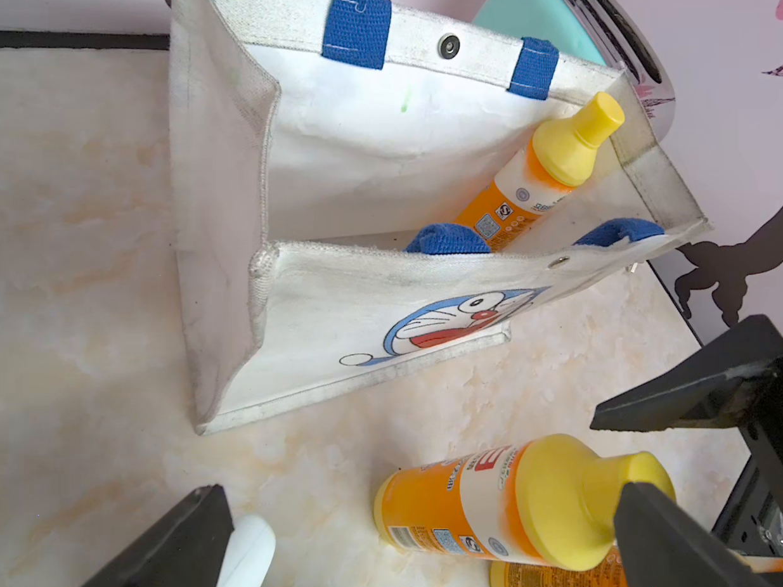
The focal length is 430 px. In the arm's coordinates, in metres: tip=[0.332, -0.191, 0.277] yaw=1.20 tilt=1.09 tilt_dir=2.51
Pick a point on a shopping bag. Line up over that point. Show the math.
Shopping bag: at (333, 170)
Where the gripper would land: (253, 541)
Offset right in the picture: about -0.003 m
Offset up in the picture: about 0.223 m
Picture right, in the arm's axes = (cos(yaw), sin(yaw)) = (cos(1.20), sin(1.20)) = (0.362, 0.932)
Picture up, in the arm's axes = (-sin(yaw), cos(yaw)) = (-0.932, 0.362)
Move = offset right * picture right + offset up * picture up = -0.003 * (0.362, 0.932) + 0.223 * (-0.932, 0.362) = (-0.209, 0.078) m
New position = tip + move = (0.332, -0.191) + (-0.209, 0.078) = (0.123, -0.113) m
Distance to move = sqrt((-0.209)^2 + 0.078^2) = 0.223 m
Lined up before moving (within 0.02 m)? 0.223 >= 0.02, so no
